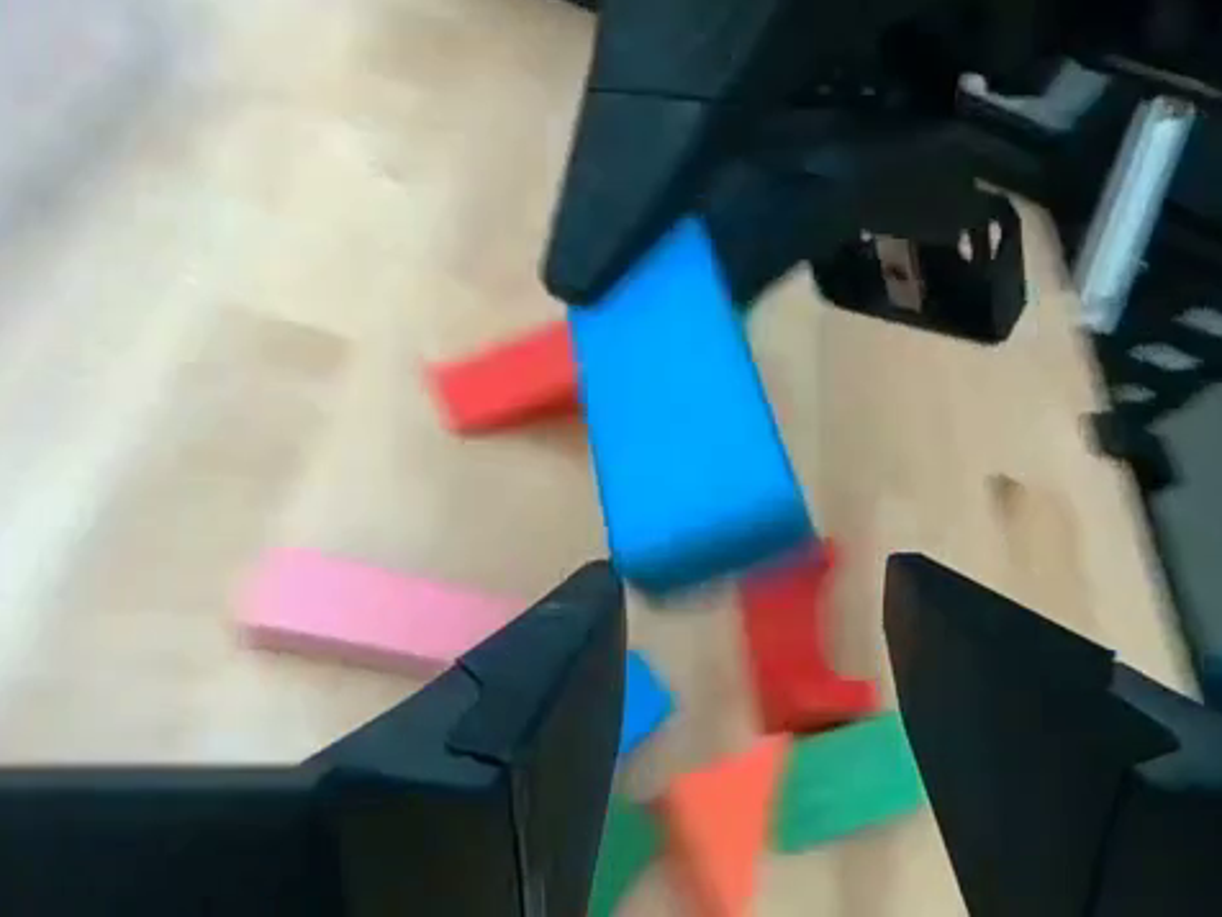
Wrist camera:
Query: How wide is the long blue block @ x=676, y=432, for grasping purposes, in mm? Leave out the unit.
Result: 23
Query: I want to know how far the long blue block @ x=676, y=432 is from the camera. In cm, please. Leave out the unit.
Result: 10.3
